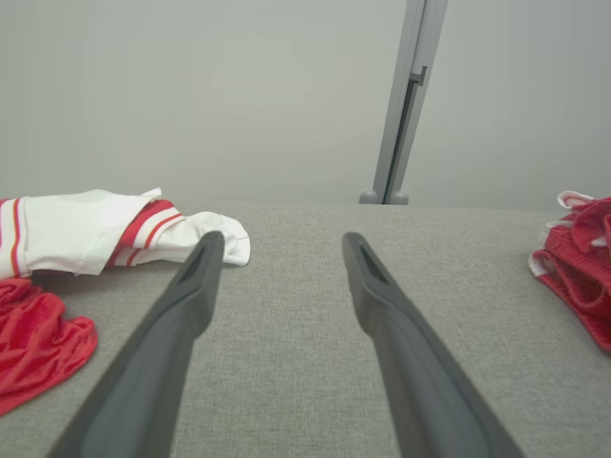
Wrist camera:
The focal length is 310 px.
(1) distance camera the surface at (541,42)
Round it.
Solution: 56 cm
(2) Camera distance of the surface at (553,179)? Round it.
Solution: 70 cm
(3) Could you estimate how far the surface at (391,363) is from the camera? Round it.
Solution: 7 cm
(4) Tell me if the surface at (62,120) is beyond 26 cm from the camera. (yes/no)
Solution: yes
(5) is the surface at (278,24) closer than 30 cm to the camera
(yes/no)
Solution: no
